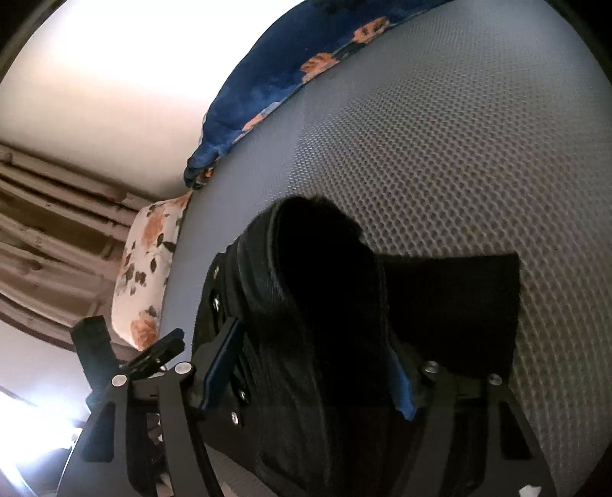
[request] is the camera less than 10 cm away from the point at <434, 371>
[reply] yes
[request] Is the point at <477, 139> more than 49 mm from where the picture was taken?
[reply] yes
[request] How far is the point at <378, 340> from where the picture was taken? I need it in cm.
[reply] 9.3
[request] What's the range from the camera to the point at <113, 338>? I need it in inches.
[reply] 33.8
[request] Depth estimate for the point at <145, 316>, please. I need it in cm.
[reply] 68.6
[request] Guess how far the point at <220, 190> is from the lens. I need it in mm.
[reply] 483
